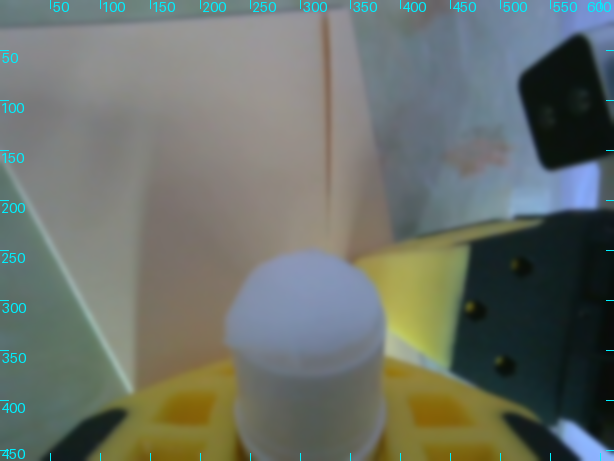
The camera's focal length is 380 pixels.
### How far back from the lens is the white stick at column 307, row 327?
1.9 in

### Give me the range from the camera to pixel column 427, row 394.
2.8 in

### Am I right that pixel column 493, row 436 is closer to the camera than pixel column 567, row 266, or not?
Yes

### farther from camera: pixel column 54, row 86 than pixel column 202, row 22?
No

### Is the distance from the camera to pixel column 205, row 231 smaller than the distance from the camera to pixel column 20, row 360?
No

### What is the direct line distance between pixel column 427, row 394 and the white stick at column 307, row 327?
1.4 in

